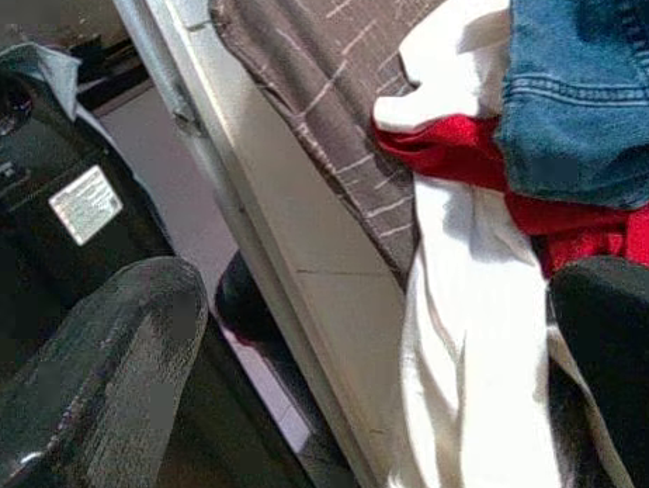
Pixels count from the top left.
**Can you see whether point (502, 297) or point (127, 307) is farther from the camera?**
point (502, 297)

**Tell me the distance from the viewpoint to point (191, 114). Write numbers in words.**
twenty inches

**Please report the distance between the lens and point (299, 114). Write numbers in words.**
eleven inches

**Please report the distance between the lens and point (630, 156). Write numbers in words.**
nine inches

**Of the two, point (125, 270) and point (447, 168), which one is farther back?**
point (447, 168)

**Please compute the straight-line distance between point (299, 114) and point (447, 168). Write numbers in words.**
three inches

